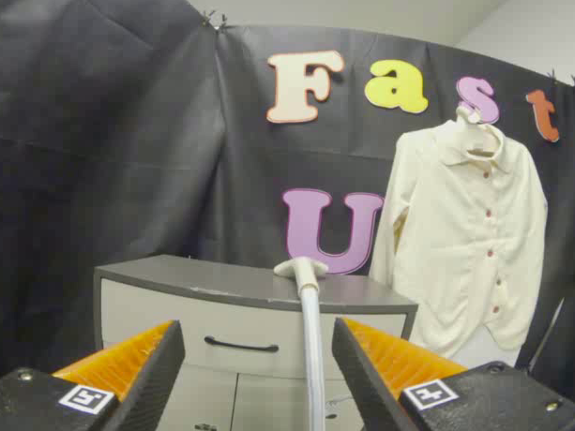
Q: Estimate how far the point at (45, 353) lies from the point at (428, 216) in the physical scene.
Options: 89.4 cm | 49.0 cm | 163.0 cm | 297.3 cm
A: 89.4 cm
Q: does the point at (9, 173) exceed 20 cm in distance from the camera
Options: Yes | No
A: Yes
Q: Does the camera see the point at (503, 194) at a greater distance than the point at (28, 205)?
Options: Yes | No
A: Yes
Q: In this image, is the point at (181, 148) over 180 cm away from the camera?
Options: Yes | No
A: No
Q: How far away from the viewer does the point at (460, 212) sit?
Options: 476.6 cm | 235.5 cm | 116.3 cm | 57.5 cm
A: 57.5 cm
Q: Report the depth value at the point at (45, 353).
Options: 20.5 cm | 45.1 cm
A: 45.1 cm
